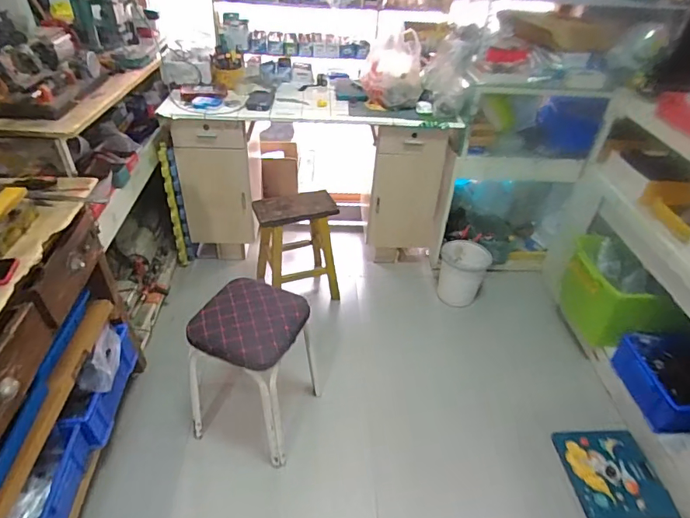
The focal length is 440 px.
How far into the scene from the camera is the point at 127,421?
4.740 feet

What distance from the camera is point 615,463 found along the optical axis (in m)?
1.407

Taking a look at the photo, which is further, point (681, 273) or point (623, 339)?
point (623, 339)

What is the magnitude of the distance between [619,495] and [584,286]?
70.6 cm

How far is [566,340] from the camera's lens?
71.74 inches

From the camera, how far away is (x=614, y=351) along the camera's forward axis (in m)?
1.593

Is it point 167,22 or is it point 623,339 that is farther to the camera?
point 167,22

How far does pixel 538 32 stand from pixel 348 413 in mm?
1602

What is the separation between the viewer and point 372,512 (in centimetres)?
128.4

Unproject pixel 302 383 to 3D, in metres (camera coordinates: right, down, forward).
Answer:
(-0.147, 0.432, 1.546)

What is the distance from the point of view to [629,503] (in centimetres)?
131.5

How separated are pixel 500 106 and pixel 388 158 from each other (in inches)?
20.02

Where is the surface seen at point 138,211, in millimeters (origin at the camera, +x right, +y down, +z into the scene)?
(-904, -206, 1945)

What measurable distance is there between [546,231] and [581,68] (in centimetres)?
68.1

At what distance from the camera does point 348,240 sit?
7.573 ft

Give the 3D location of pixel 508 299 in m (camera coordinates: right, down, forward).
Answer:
(0.731, 0.182, 1.982)

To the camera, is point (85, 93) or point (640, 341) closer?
point (85, 93)

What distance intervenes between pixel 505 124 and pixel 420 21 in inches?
22.57

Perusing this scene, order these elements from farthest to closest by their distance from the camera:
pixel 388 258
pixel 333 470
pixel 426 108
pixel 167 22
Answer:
pixel 167 22, pixel 388 258, pixel 426 108, pixel 333 470

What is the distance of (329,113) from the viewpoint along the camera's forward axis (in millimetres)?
1726

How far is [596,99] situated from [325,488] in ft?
5.544

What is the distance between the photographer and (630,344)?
1.533 m

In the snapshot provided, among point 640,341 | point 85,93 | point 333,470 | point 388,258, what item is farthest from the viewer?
point 388,258
